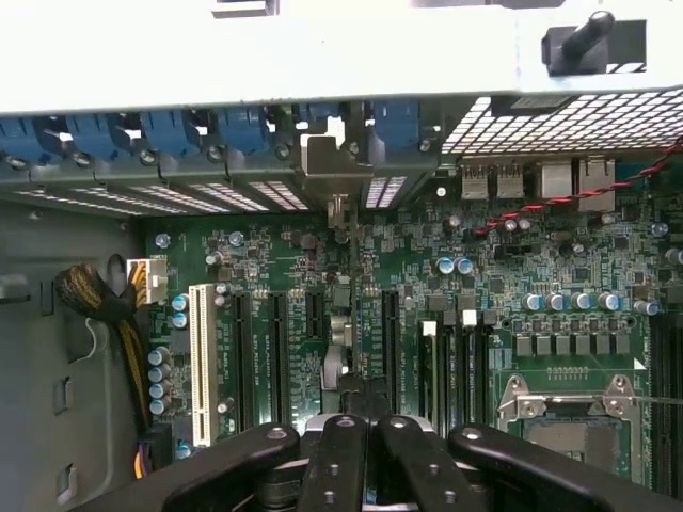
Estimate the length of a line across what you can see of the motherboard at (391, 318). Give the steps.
Physical span: about 27.2 cm
Opposite edges: (164, 304), (659, 335)
Apparent span = sqrt((659 - 164)^2 + (335 - 304)^2) = 496 px
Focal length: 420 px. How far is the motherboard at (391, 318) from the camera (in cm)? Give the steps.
Distance = focal length * physical span / apparent span = 420 * 27.2 / 496 = 23.0 cm
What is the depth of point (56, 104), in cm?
8.3
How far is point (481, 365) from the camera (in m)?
0.23
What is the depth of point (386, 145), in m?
0.12
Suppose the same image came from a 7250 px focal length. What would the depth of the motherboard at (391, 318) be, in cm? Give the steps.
Distance = focal length * physical span / apparent span = 7250 * 27.2 / 496 = 397.6 cm
